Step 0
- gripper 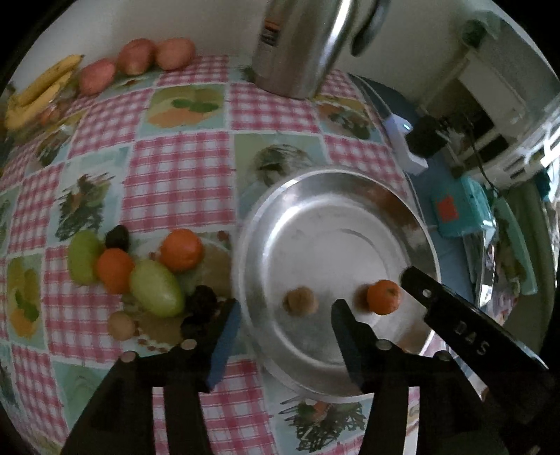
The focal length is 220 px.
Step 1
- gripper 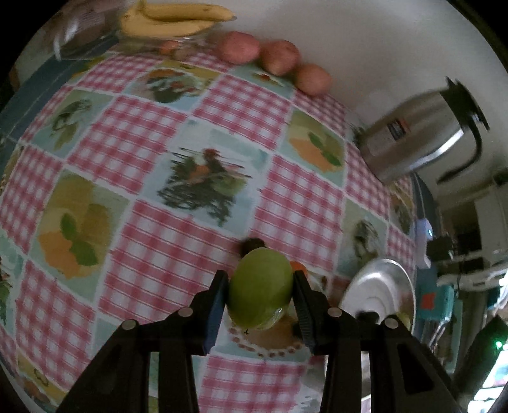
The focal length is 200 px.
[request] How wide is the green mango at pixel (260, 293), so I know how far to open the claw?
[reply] 3.6 centimeters.
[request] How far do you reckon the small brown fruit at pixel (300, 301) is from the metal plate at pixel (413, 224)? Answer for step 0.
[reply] 16.6 centimeters.
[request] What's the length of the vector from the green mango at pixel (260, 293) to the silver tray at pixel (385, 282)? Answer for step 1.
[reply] 27.9 centimeters.
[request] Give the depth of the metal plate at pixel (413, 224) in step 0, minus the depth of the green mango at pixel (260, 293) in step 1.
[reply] 12.9 centimeters.
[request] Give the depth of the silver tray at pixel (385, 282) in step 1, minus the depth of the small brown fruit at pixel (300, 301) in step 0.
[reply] 8.2 centimeters.
